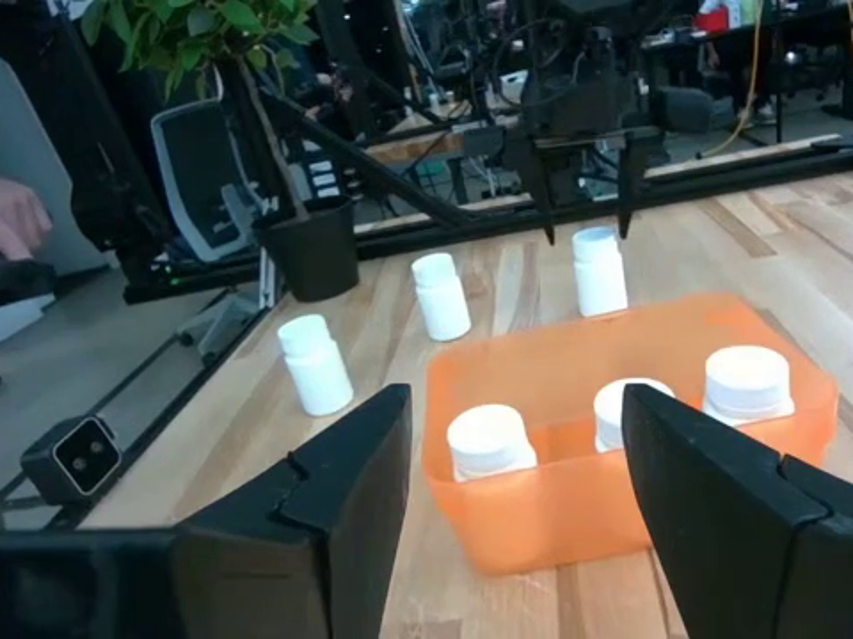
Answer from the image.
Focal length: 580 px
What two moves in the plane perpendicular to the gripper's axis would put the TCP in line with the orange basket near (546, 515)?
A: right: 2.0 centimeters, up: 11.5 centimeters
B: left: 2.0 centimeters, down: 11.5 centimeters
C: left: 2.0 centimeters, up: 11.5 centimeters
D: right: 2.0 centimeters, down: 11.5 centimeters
D: right: 2.0 centimeters, down: 11.5 centimeters
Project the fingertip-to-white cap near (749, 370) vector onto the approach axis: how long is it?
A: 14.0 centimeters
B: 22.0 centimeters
A: 14.0 centimeters
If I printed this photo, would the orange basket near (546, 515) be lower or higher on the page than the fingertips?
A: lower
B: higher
A: lower
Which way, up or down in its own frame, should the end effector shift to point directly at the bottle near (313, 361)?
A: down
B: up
A: down
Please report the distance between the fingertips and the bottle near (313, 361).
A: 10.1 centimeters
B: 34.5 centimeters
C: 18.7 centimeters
B: 34.5 centimeters
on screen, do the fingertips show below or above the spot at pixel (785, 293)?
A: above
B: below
B: below
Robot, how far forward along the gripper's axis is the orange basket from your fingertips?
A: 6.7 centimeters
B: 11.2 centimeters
B: 11.2 centimeters
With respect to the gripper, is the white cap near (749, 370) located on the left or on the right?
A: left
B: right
B: right
